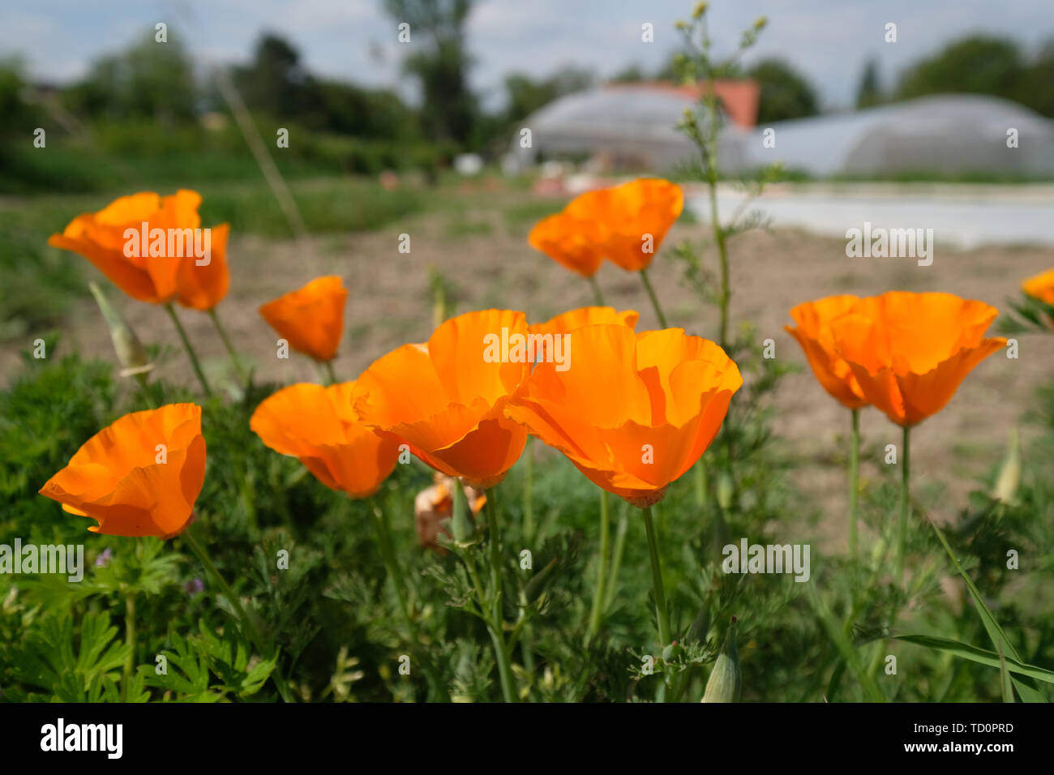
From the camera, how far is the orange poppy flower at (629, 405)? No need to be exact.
24 centimeters
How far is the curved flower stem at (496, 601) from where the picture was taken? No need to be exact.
26 centimeters
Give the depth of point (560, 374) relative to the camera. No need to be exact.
23 centimeters
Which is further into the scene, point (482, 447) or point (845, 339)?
point (845, 339)
